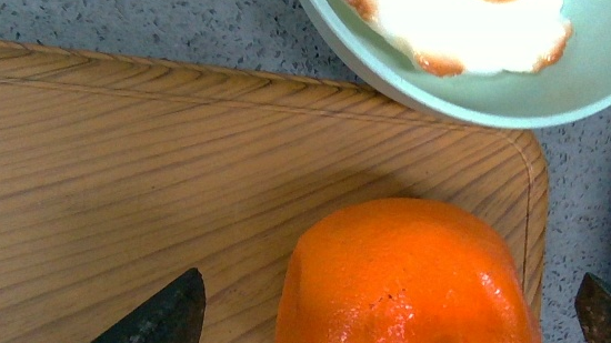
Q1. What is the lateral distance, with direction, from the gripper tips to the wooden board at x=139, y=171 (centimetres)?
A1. 7.3 centimetres left

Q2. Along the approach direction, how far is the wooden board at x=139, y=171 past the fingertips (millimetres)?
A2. 44 millimetres

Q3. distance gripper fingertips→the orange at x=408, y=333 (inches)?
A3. 0.4 inches

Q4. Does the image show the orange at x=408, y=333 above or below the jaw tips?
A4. below

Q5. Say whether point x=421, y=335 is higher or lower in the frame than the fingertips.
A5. lower

